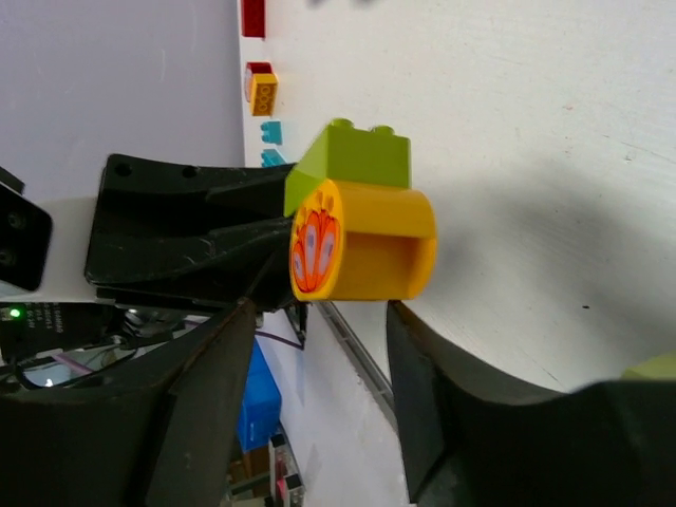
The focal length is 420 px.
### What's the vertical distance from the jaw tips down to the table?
I'd estimate 5.8 in.

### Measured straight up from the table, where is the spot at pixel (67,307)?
It's 9.9 in up.

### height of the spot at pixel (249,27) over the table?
It's 1.0 in up.

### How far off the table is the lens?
It's 7.7 in up.

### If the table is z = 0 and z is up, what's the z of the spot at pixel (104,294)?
Its height is 8.8 in.

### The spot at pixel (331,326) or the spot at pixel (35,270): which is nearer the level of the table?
The spot at pixel (331,326) is lower.

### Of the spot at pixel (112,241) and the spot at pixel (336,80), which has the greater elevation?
The spot at pixel (112,241) is higher.

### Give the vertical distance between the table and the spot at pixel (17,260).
It's 10.1 in up.

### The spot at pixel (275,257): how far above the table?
Its height is 5.6 in.

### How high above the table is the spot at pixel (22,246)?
Its height is 10.0 in.

